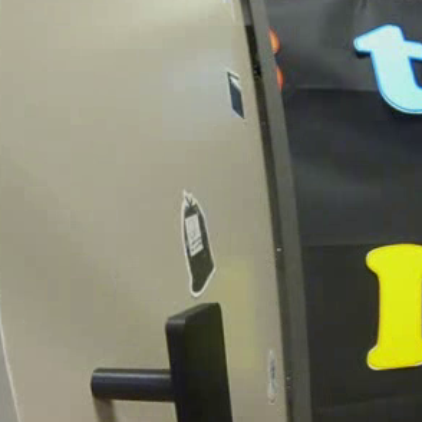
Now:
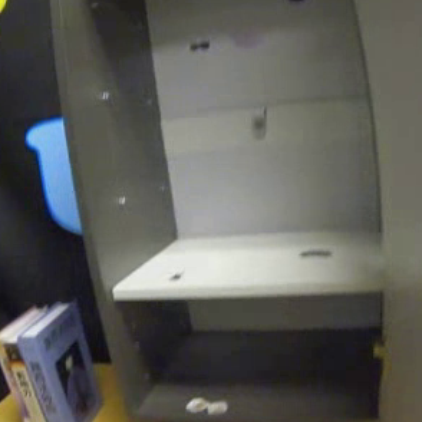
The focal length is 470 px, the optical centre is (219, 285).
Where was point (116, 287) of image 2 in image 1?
out of view
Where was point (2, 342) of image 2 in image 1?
out of view
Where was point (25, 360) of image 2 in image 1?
out of view
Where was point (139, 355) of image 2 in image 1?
out of view
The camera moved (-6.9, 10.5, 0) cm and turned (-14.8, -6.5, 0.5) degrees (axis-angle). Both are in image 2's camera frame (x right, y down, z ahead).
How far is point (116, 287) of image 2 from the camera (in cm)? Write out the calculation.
Same point in image 1: out of view, so can't triangulate
Estimated depth ≈ 55.7 cm
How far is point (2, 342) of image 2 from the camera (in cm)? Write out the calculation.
Same point in image 1: out of view, so can't triangulate
Estimated depth ≈ 63.7 cm
